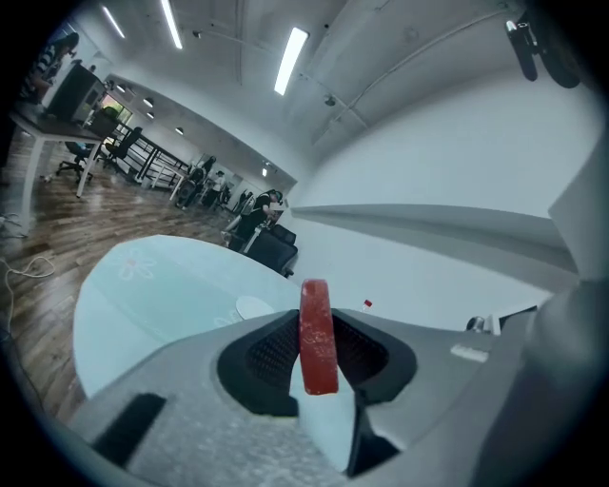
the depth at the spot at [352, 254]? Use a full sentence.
The distance between the lens and the spot at [352, 254] is 105.6 cm.
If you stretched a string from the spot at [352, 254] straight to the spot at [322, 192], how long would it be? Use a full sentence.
The distance from the spot at [352, 254] to the spot at [322, 192] is 115.9 cm.
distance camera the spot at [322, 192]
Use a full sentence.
From the viewpoint of this photo, the spot at [322, 192] is 190.9 cm away.
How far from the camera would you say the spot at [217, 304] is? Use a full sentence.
Along the camera's viewing axis, the spot at [217, 304] is 36.8 cm out.
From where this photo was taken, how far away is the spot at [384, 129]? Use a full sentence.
The camera is separated from the spot at [384, 129] by 133.0 cm.
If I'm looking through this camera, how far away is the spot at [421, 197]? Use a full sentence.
The spot at [421, 197] lies at roughly 59.2 cm from the camera.
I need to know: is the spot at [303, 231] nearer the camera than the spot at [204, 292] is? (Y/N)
N.
